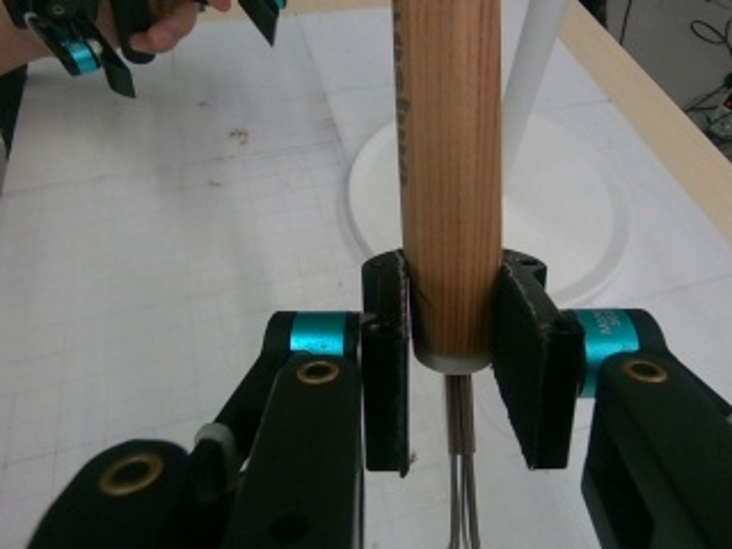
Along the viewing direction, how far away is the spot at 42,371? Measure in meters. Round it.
0.29 m
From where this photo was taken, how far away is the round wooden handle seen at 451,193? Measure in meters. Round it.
0.09 m
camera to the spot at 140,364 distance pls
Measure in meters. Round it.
0.29 m
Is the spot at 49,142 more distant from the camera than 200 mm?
Yes
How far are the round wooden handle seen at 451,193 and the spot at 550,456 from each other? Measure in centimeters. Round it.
5 cm
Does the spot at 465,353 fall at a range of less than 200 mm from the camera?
Yes
